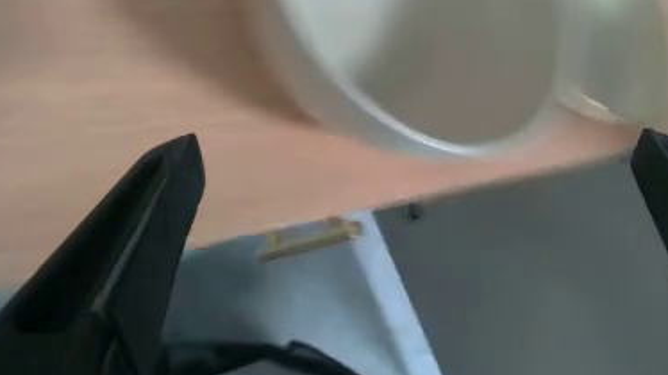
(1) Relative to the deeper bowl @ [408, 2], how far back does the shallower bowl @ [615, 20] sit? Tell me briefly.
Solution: About 7.8 centimetres.
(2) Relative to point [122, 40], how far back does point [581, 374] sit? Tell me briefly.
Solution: About 54.7 centimetres.
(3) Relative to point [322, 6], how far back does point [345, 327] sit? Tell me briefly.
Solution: About 83.4 centimetres.
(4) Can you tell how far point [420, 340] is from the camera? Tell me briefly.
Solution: Somewhere near 117.3 centimetres.
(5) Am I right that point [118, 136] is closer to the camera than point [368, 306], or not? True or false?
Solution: True.
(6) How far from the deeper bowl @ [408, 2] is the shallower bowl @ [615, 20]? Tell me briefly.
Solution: Approximately 16.0 centimetres.
